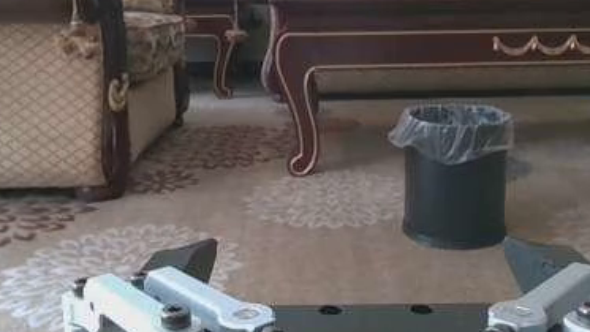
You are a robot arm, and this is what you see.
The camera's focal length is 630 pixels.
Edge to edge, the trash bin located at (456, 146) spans 20.1cm.
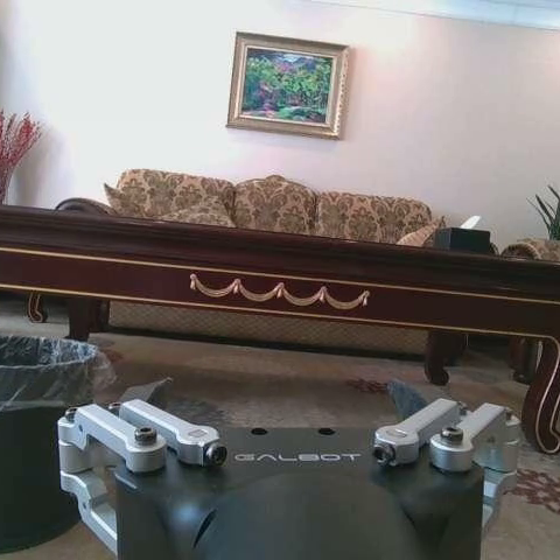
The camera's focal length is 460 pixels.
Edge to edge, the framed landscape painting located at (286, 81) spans 79.2cm.
